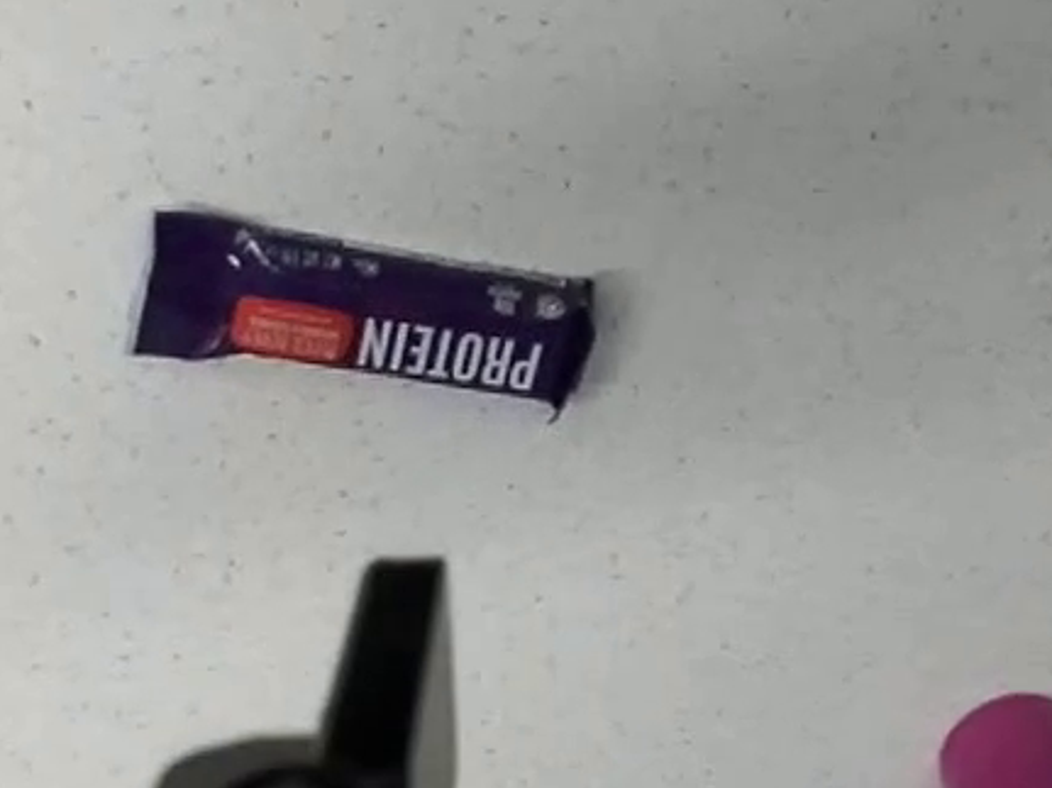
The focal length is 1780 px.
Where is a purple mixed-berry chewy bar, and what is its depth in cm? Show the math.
Location: (257, 293)
Edge pixels: (151, 280), (594, 336)
Apparent span = √((594 − 151)² + (336 − 280)²) = 447 px
Actual span ≈ 13.6 cm
Depth = focal length × actual span / apparent span = 1780 × 13.6 / 447 = 54.2 cm
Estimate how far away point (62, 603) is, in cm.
59.8
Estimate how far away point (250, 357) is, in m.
0.56
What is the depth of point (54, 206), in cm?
52.7
